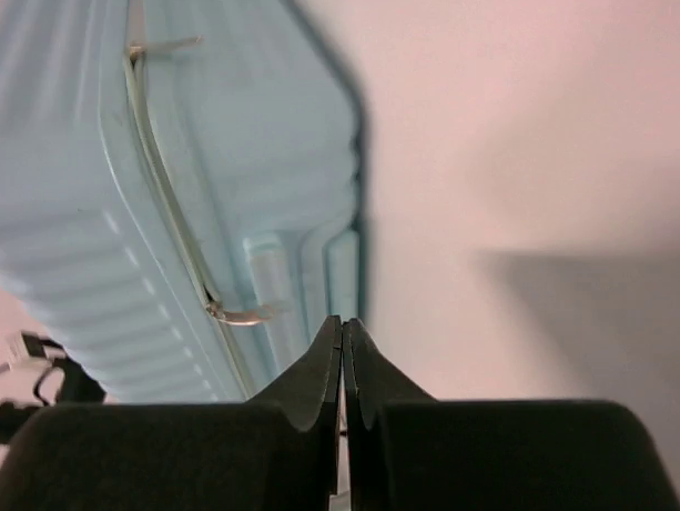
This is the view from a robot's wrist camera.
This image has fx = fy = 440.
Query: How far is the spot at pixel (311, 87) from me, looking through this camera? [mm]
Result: approximately 266 millimeters
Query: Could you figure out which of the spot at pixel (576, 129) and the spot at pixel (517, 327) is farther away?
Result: the spot at pixel (517, 327)
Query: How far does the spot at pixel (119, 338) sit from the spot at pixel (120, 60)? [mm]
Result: approximately 197 millimeters
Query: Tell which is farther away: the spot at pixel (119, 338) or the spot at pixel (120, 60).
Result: the spot at pixel (119, 338)
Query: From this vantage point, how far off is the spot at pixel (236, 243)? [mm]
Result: approximately 300 millimeters
